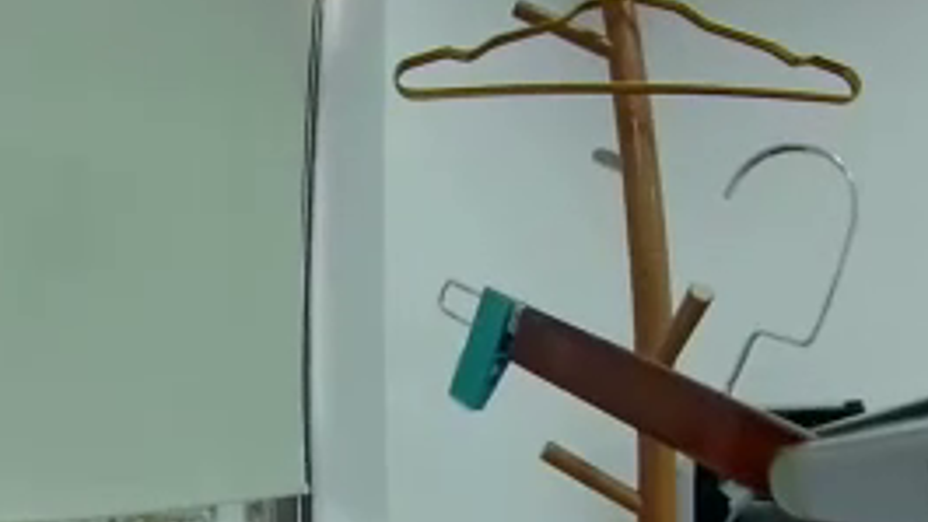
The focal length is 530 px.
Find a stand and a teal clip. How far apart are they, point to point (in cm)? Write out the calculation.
Stand: pixel (646, 268), depth ≈ 40.7 cm
Teal clip: pixel (485, 352), depth ≈ 25.3 cm
Difference in the image plane ≈ 15.9 cm
Depth difference = 40.7 - 25.3 = 15.4 cm
Total distance = √(difference in the image plane² + depth difference²) = √(15.9² + 15.4²) = 22.1 cm
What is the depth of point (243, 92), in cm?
102.2
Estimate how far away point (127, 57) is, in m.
0.84
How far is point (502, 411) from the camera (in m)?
1.16
